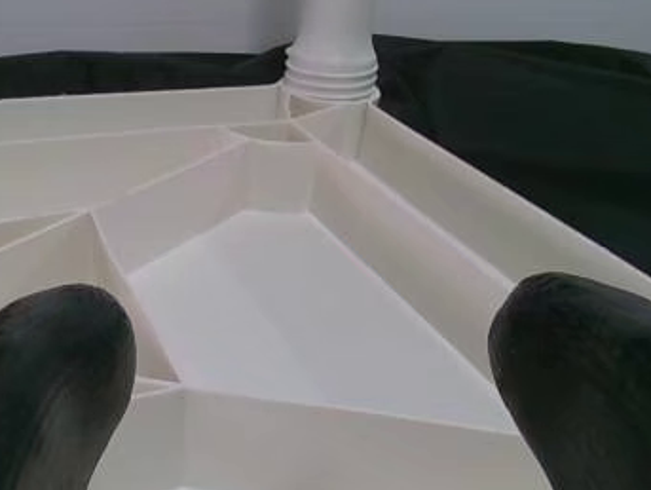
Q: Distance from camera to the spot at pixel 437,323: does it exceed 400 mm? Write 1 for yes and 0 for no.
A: 0
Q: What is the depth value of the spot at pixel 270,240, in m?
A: That's 0.289 m.
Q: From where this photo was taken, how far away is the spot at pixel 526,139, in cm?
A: About 40.7 cm.
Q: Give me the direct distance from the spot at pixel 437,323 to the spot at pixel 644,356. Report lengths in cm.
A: Somewhere around 18.3 cm.
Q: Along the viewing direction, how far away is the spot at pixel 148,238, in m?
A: It's about 0.262 m away.
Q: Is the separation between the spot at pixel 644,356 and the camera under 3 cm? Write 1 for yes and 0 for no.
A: 0
